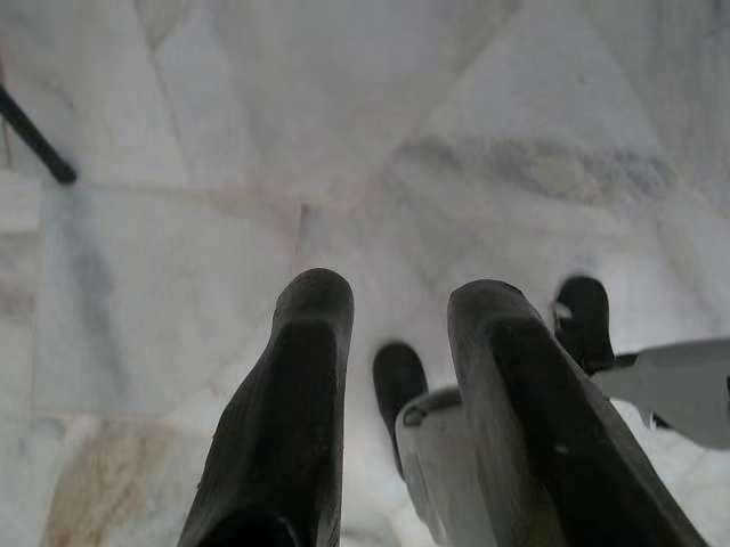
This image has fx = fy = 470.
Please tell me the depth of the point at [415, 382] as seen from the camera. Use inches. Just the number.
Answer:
24.0
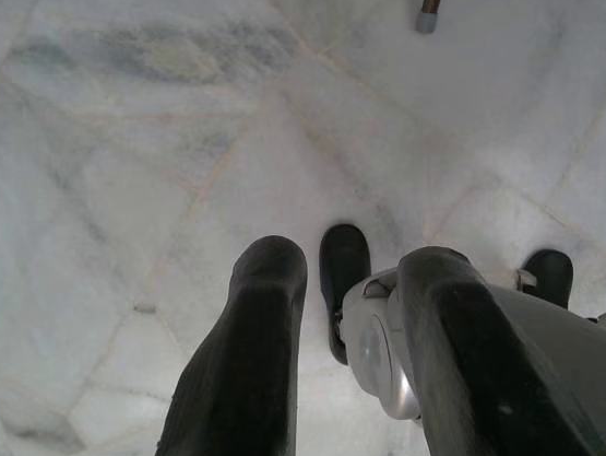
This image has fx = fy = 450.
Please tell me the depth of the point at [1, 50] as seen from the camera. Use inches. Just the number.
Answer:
24.1
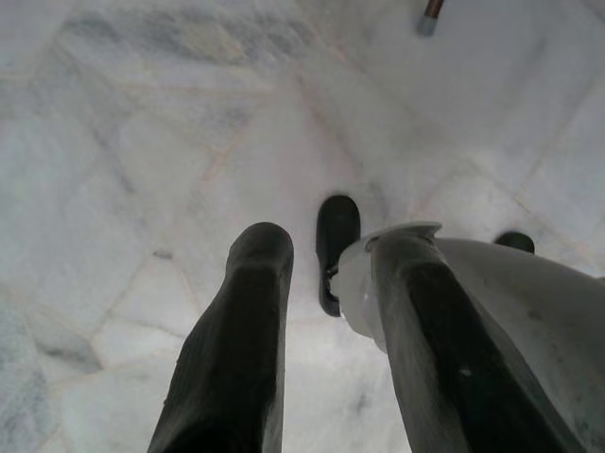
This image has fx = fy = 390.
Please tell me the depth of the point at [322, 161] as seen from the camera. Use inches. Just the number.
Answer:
23.9
